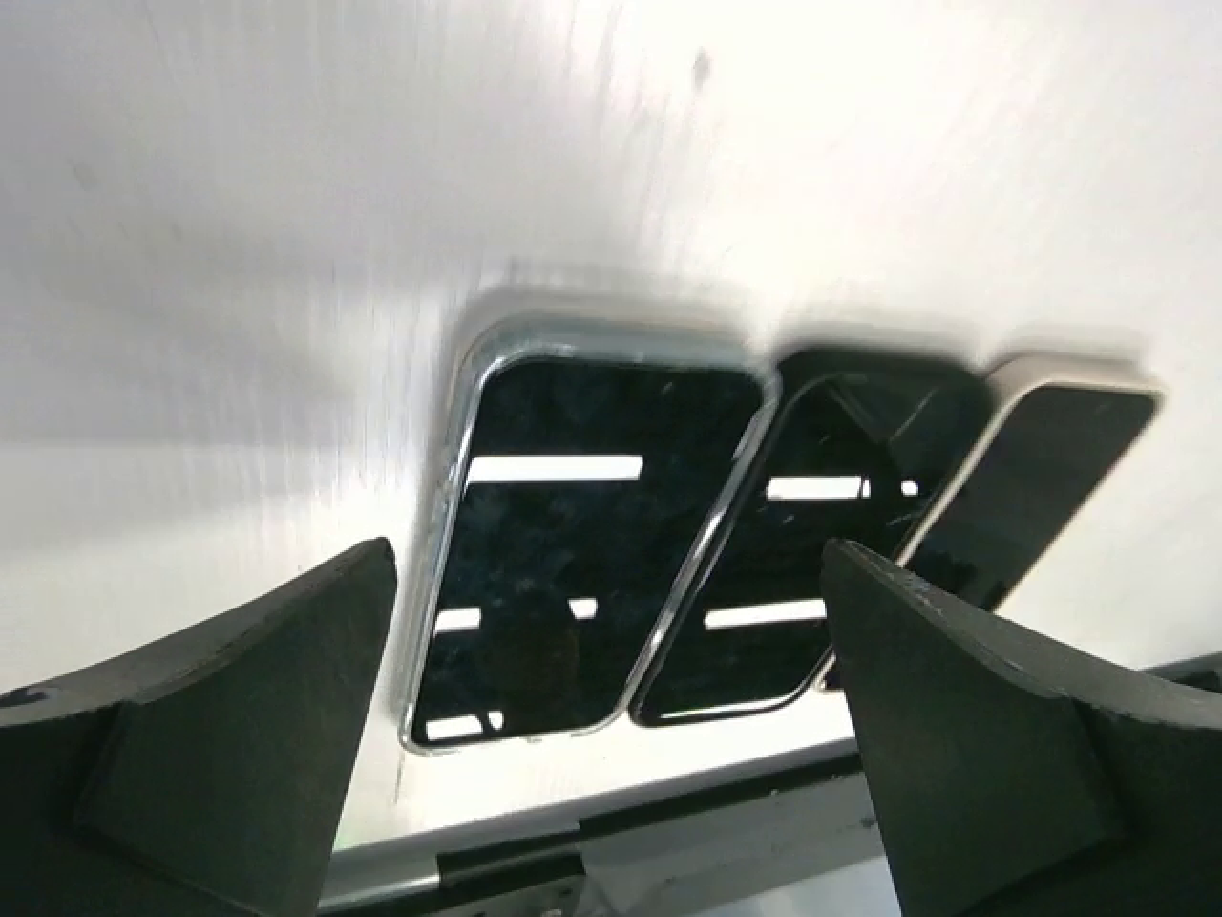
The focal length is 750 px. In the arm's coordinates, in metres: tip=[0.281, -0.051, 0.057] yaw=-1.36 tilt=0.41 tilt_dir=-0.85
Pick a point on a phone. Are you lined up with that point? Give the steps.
Phone: at (1072, 415)
Where the gripper would land: (560, 464)
Error right in the image ≈ 0.162 m
Error up in the image ≈ -0.025 m (measured parallel to the ground, though from here the point appears above the landing spot)
Image right, in the arm's axes = (cos(yaw), sin(yaw)) = (cos(-1.36), sin(-1.36)) = (0.209, -0.978)
Image up, in the arm's axes = (-sin(yaw), cos(yaw)) = (0.978, 0.209)
Move = error right × image right + error up × image up = 0.162 × (0.209, -0.978) + (-0.025) × (0.978, 0.209) = (0.009, -0.164) m
Target = tip + move = (0.281, -0.051) + (0.009, -0.164) = (0.290, -0.215) m
Distance to move = √(0.009² + (-0.164)²) = 0.164 m
Lined up (within 0.02 m)? 0.164 ≥ 0.02, so no
